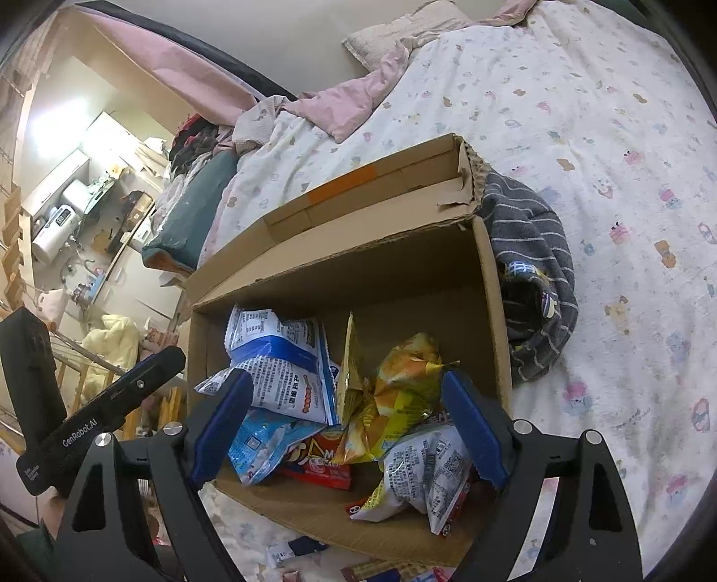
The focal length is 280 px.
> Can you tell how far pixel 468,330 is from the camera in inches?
8.1 inches.
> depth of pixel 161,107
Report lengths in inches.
40.0 inches.
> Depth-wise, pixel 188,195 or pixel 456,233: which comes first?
Pixel 456,233.
